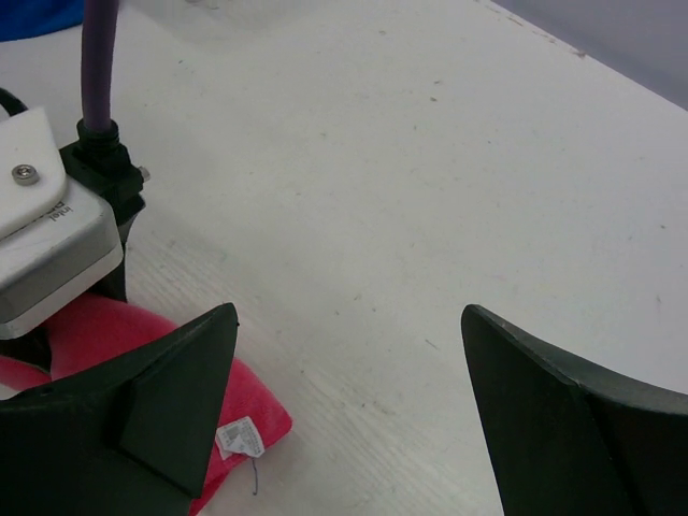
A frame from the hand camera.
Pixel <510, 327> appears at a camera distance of 11.8 centimeters.
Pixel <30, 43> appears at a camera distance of 38.5 centimeters.
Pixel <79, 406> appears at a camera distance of 6.5 centimeters.
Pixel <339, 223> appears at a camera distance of 34.0 centimeters.
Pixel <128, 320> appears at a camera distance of 21.2 centimeters.
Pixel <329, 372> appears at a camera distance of 28.4 centimeters.
